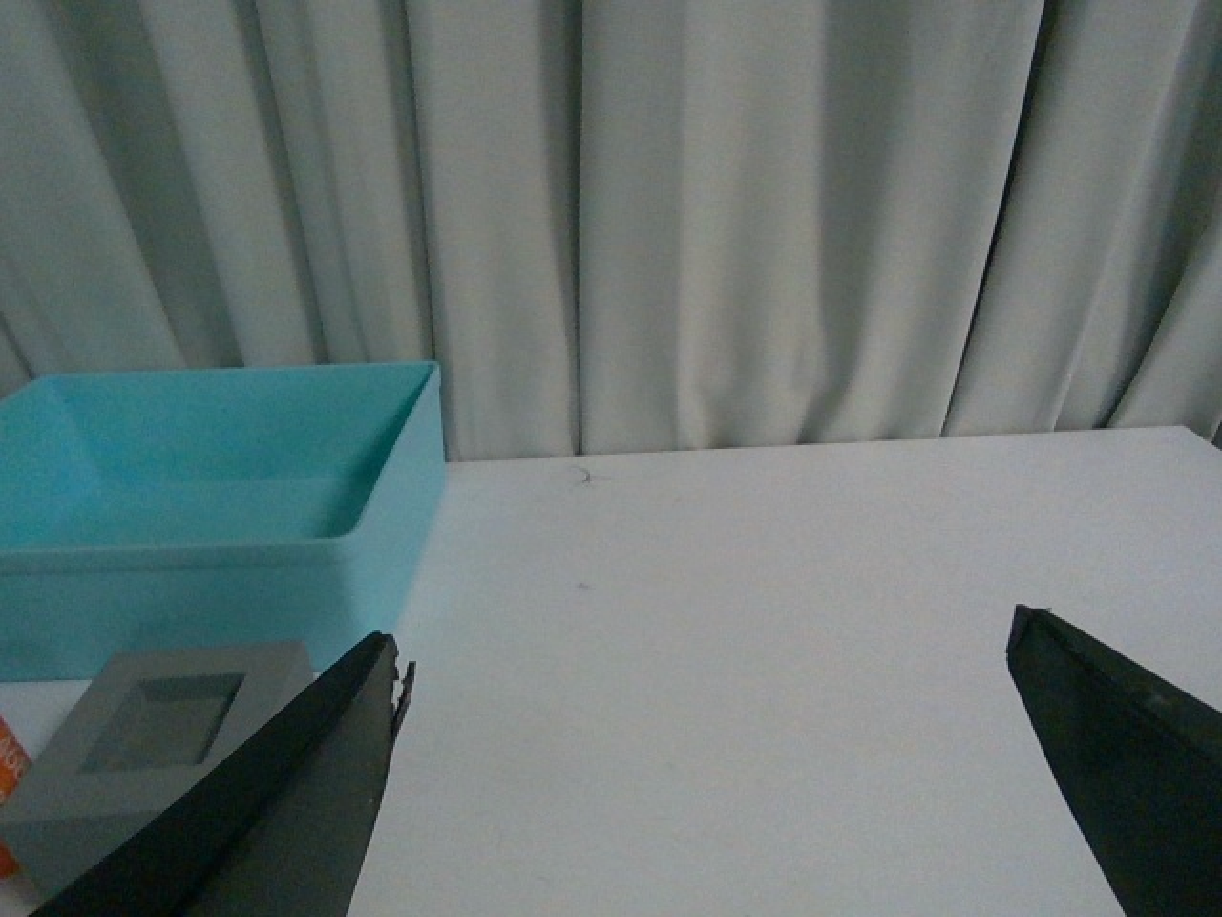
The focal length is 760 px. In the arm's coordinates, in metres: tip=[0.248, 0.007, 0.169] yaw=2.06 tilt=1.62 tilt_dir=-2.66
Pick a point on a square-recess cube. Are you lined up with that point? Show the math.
Square-recess cube: pixel (161, 736)
Where the gripper would land if it went straight down: below the image
Gap right in the image ≈ -0.218 m
Gap up in the image ≈ 0.168 m
Image right, in the arm's axes = (cos(yaw), sin(yaw)) = (cos(2.06), sin(2.06)) = (-0.470, 0.883)
Image up, in the arm's axes = (-sin(yaw), cos(yaw)) = (-0.883, -0.470)
Move = gap right × image right + gap up × image up = -0.218 × (-0.470, 0.883) + 0.168 × (-0.883, -0.470) = (-0.046, -0.271) m
New position = tip + move = (0.248, 0.007) + (-0.046, -0.271) = (0.202, -0.264) m
Distance to move = √((-0.046)² + (-0.271)²) = 0.275 m
Lined up (within 0.02 m)? 0.275 ≥ 0.02, so no
